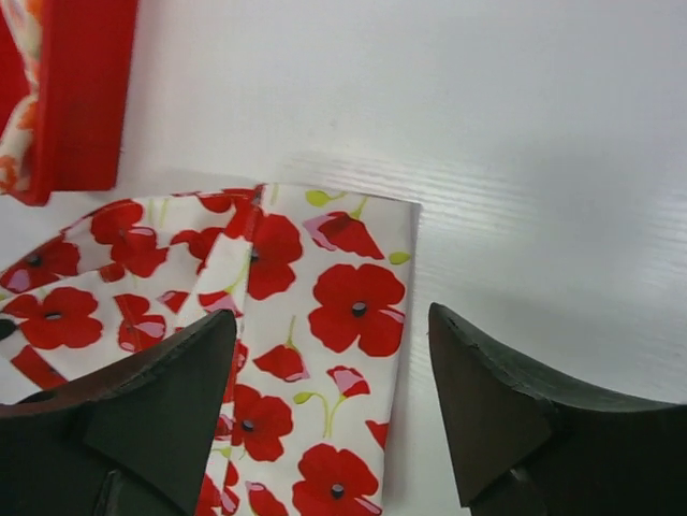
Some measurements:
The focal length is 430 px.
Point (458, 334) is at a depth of 4.4in.
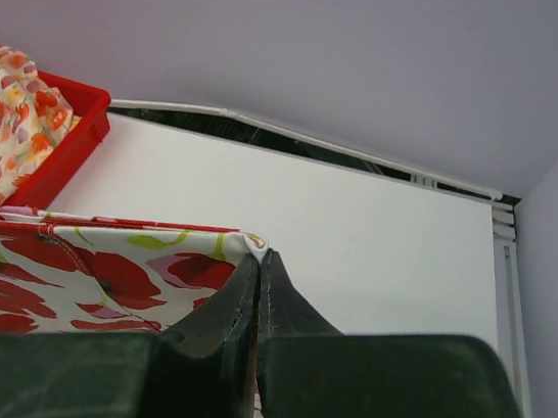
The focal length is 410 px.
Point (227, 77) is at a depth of 26.7in.
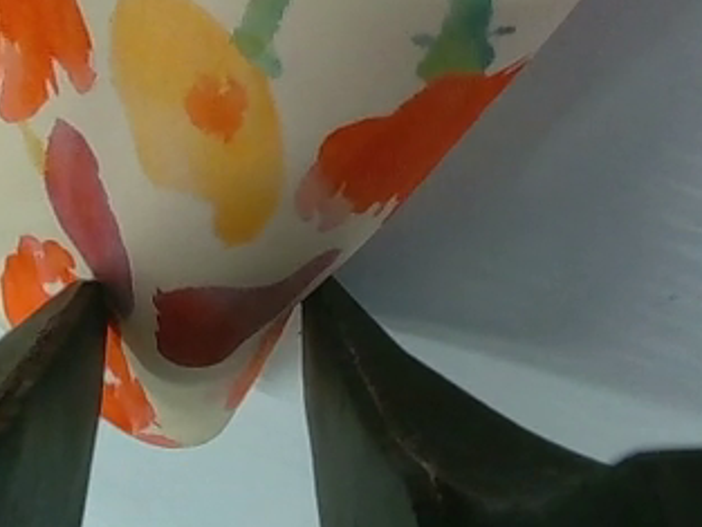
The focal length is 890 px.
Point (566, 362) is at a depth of 5.7in.
